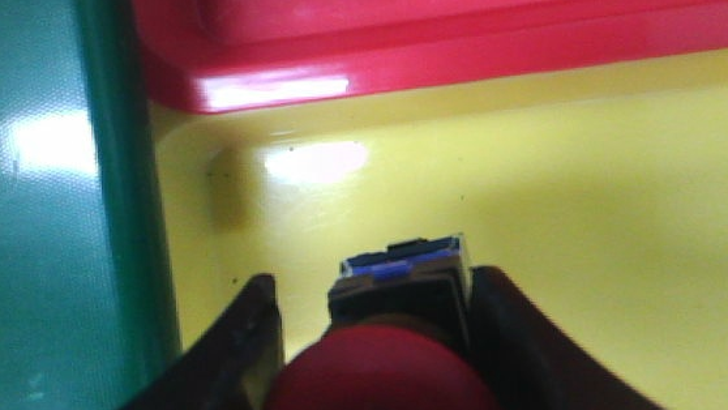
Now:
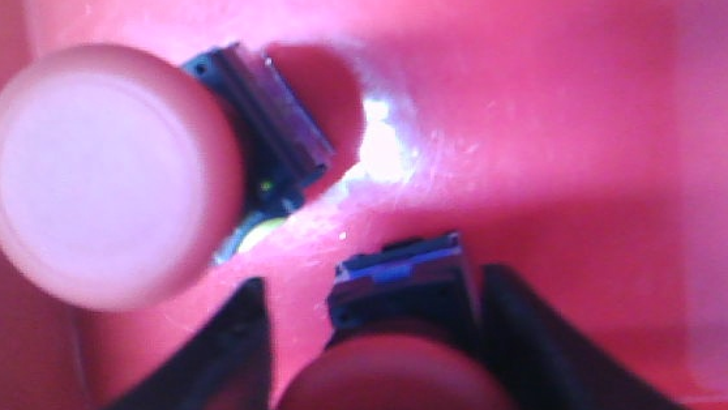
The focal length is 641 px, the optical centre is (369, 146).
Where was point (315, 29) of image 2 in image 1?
out of view
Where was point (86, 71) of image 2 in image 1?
out of view
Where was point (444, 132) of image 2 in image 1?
out of view
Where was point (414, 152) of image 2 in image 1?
out of view
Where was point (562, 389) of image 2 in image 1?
on the gripper
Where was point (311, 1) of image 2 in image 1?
out of view
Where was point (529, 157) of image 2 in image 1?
out of view
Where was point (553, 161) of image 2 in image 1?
out of view
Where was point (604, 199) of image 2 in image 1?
out of view
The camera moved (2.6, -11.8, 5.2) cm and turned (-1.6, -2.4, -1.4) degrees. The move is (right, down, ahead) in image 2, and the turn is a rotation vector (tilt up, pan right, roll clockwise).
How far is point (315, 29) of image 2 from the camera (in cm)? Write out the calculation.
Same point in image 1: out of view, so can't triangulate
Depth by eye ~ 16.0 cm
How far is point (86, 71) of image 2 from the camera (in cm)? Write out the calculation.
Same point in image 1: out of view, so can't triangulate
Depth by eye ~ 8.5 cm
